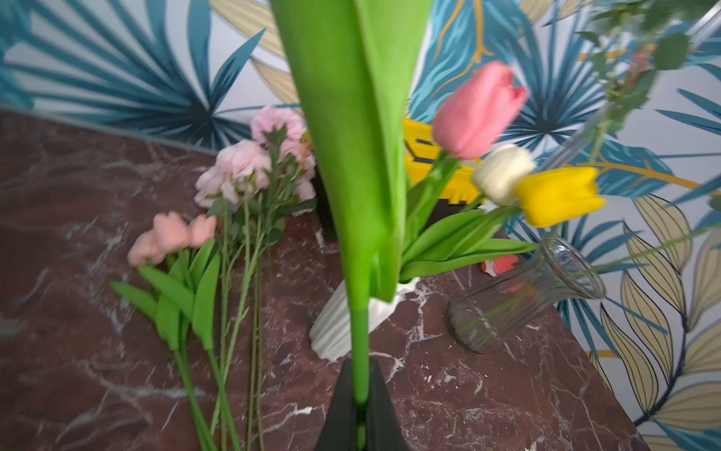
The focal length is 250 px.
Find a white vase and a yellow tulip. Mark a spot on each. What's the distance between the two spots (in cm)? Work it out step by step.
White vase: pixel (331, 327), depth: about 28.7 cm
Yellow tulip: pixel (559, 193), depth: about 16.0 cm
Offset in the image plane: about 20.4 cm
Depth offset = 28.7 - 16.0 = 12.7 cm
Straight-line distance = sqrt(offset in the image plane^2 + depth offset^2) = sqrt(20.4^2 + 12.7^2) = 24.0 cm
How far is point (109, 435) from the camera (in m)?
0.22
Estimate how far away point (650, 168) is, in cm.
59.8
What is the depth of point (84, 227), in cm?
30.9
